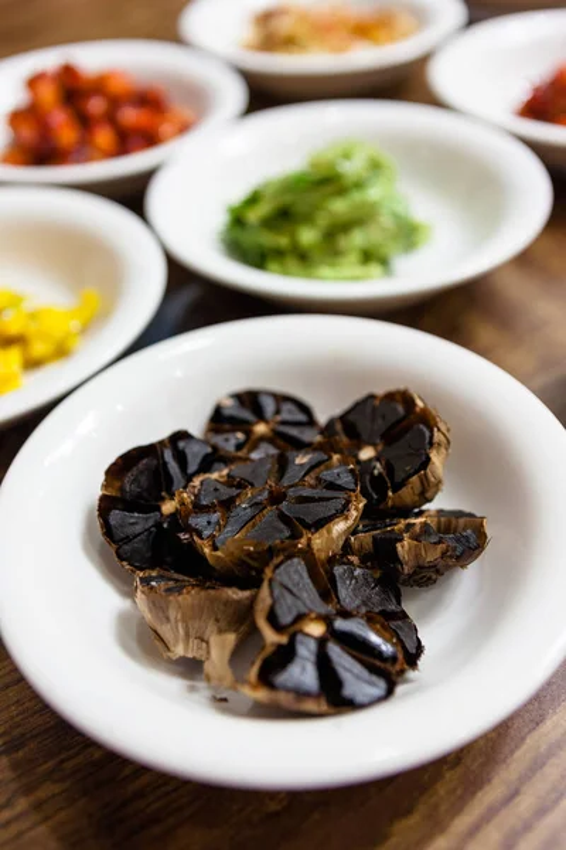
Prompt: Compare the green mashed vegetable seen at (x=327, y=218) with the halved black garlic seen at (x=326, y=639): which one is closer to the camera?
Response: halved black garlic

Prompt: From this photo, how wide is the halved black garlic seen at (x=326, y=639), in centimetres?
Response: 4.5

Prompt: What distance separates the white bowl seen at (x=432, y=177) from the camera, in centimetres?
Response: 45.3

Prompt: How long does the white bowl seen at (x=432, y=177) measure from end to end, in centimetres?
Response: 14.2

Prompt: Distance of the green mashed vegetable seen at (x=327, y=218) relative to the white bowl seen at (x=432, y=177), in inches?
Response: 2.9

